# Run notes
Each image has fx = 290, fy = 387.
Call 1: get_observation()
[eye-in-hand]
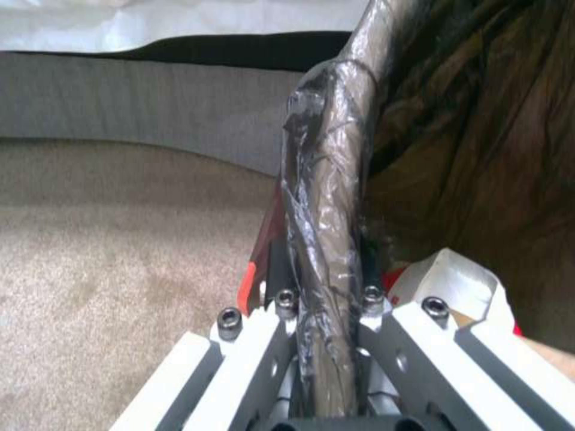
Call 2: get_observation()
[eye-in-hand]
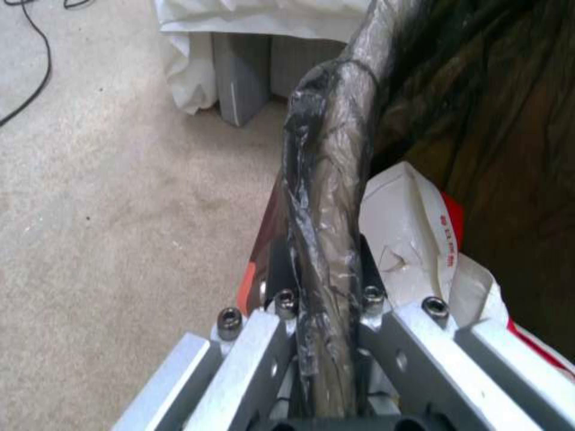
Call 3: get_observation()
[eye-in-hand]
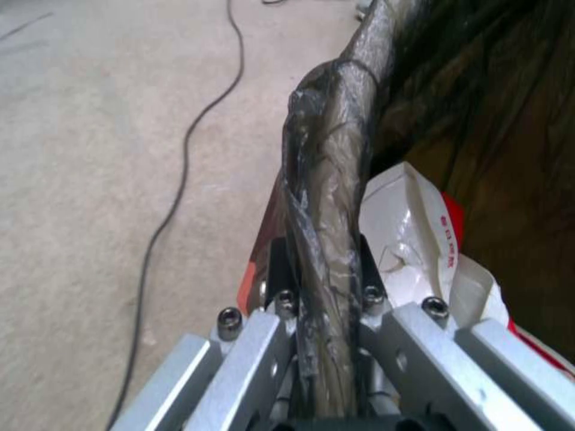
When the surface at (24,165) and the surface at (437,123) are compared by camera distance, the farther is the surface at (24,165).
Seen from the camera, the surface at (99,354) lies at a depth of 39.2cm.
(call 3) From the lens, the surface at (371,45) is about 14.7cm away.
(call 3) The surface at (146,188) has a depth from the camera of 55.8cm.
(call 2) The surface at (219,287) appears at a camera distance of 44.2cm.
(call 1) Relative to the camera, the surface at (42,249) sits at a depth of 44.9cm.
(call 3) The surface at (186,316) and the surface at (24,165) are 43.0cm apart.
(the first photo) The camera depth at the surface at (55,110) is 53.9cm.
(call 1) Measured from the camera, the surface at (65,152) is 55.6cm away.
